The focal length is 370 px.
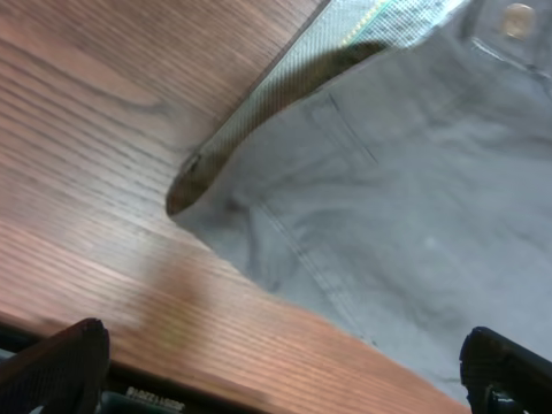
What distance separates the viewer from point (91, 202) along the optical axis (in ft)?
0.750

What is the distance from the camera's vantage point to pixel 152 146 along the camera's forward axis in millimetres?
214

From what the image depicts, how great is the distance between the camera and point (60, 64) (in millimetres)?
191

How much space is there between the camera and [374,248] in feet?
0.841

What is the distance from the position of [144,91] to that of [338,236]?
14.6 centimetres

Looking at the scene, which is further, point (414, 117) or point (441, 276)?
point (441, 276)

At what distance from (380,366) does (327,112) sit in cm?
22.3

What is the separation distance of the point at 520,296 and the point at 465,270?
2.28 inches

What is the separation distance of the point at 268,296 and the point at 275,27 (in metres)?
0.175

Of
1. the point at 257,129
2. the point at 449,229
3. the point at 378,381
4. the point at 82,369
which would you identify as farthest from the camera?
the point at 378,381

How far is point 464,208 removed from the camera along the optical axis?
0.245m

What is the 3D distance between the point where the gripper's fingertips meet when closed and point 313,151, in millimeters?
142

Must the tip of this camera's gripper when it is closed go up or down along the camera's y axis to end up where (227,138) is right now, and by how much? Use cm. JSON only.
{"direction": "up", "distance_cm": 7.3}

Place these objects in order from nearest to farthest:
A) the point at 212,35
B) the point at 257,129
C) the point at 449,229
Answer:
the point at 212,35
the point at 257,129
the point at 449,229

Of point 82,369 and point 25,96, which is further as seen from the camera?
point 25,96

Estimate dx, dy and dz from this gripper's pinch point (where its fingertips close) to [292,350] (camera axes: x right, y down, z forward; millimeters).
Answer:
(12, 81, 203)

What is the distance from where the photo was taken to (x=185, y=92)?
20.0 cm

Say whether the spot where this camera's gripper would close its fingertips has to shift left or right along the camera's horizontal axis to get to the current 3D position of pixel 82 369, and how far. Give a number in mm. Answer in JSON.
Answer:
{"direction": "left", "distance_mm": 46}

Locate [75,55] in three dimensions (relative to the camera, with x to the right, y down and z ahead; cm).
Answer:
(-10.1, -7.6, 19.0)

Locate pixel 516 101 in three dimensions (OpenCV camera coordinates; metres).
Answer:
(0.138, -0.060, 0.208)

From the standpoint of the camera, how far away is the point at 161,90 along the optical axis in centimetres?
19.9

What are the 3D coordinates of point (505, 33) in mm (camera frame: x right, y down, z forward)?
(121, -91, 191)

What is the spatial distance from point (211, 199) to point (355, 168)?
0.090 m

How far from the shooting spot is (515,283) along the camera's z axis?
0.277 meters

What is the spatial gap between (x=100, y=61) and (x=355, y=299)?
0.222 metres

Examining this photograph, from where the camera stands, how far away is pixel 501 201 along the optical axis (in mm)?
243

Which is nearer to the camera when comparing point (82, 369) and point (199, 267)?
point (82, 369)
